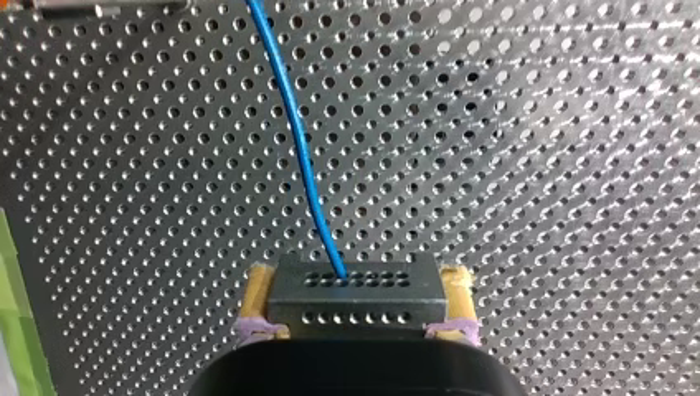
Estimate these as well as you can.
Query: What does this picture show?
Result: A blue cable reaches down to a dark grey block with holes, in front of a perforated metal surface.
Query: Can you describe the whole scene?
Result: A shiny metal surface covered in small round holes fills most of the view, with a bright green strip at the left edge. A blue cable runs from the top down to a dark grey block with rows of holes, which has yellowish-tan pieces and some purple material on either side. A smooth black rounded shape is at the bottom edge.
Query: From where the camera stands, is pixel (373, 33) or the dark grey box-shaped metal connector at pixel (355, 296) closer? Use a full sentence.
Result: In this photo, of pixel (373, 33) and the dark grey box-shaped metal connector at pixel (355, 296), the one closer to the camera is the dark grey box-shaped metal connector at pixel (355, 296).
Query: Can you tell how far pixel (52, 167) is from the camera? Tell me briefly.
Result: Looking through the camera, pixel (52, 167) is about 41.1 centimetres away.
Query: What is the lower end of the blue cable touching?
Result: It is at the top of a dark grey block with rows of holes.
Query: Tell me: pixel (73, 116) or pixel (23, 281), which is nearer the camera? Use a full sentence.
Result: Of pixel (73, 116) and pixel (23, 281), the one in front from the camera's view is pixel (73, 116).
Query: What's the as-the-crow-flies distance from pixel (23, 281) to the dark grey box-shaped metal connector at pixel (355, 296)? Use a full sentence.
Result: The distance from pixel (23, 281) to the dark grey box-shaped metal connector at pixel (355, 296) is 46.9 centimetres.
